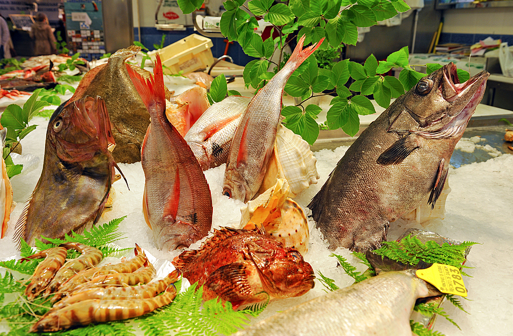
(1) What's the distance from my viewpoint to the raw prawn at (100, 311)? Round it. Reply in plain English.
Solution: The depth of the raw prawn at (100, 311) is 19in.
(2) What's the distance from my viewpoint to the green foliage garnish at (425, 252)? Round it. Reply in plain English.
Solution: The depth of the green foliage garnish at (425, 252) is 25in.
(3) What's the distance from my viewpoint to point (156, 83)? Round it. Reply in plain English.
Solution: The depth of point (156, 83) is 24in.
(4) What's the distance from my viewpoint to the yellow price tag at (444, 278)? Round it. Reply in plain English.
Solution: The depth of the yellow price tag at (444, 278) is 22in.
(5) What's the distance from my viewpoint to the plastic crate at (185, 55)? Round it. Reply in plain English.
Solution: The depth of the plastic crate at (185, 55) is 83in.
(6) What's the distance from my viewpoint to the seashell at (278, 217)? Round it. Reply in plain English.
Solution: The depth of the seashell at (278, 217) is 26in.
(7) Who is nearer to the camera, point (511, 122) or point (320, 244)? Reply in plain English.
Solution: The nearer to the camera, of point (511, 122) and point (320, 244), is point (320, 244).
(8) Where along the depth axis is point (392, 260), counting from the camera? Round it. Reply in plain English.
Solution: Along the camera's viewing axis, point (392, 260) is 24in out.
